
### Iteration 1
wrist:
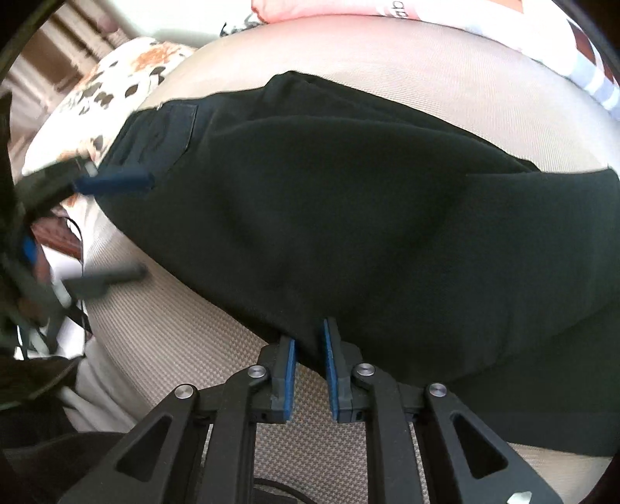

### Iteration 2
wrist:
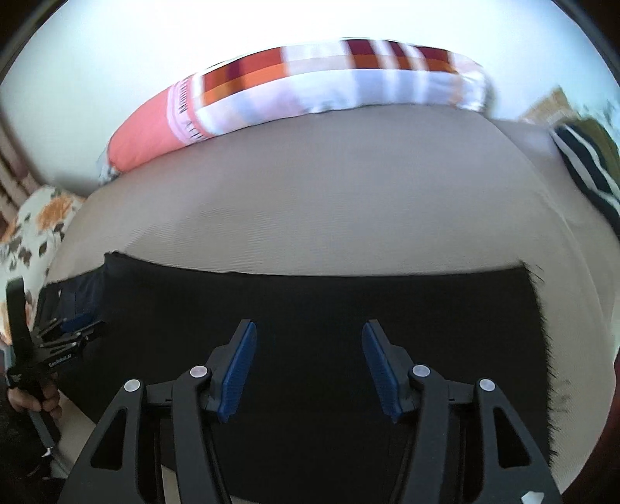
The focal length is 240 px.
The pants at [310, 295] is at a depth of 19 cm.
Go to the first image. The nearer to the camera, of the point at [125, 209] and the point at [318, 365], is the point at [318, 365].
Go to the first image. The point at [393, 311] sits 12 cm from the camera.
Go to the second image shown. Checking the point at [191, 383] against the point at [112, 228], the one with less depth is the point at [191, 383].
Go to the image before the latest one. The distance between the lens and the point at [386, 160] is 13 cm.
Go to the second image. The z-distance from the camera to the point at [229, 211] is 28 cm.
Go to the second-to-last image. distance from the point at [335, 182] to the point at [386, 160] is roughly 3 cm
